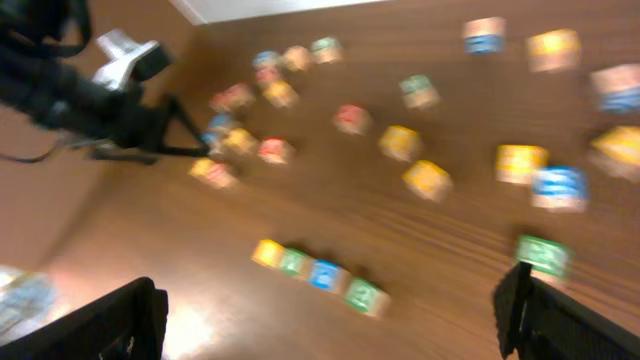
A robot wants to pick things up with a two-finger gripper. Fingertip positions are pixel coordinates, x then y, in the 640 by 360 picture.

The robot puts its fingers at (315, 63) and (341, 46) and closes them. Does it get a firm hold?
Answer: Yes

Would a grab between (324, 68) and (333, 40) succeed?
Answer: Yes

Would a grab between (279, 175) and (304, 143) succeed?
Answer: No

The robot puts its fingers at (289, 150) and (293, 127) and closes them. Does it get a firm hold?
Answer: No

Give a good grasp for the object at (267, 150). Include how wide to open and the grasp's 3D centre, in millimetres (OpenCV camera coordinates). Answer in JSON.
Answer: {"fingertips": [[265, 165], [289, 139]], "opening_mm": 60, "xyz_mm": [-68, -45, 558]}

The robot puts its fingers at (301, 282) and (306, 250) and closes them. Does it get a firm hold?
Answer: Yes

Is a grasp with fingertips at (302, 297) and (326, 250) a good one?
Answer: No

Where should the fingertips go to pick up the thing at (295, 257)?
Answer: [[280, 275], [293, 244]]

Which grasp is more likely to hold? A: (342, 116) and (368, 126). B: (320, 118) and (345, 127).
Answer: A

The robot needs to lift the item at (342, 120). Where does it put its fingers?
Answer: [[338, 131], [369, 110]]

